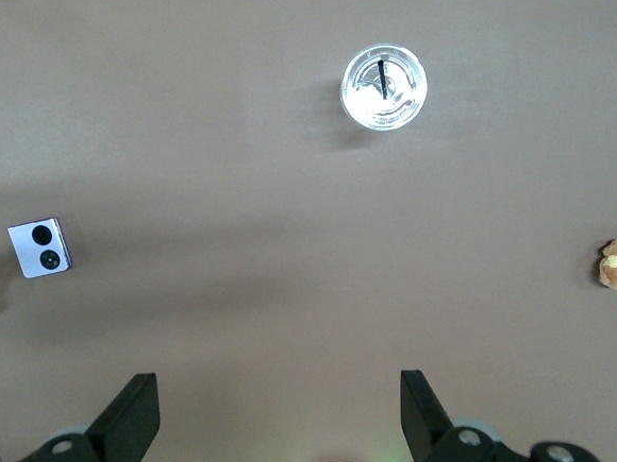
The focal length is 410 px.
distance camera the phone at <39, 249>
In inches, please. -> The phone at <39, 249> appears at a camera distance of 25.0 in.
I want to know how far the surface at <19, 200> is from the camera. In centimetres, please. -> The depth of the surface at <19, 200> is 63.9 cm.
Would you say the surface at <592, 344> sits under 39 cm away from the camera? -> No
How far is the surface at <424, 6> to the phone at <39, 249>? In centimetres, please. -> Straight-line distance, the surface at <424, 6> to the phone at <39, 249>: 68.4 cm.
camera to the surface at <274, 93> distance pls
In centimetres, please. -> The surface at <274, 93> has a depth from the camera of 60.8 cm.
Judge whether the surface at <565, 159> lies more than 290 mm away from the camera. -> Yes
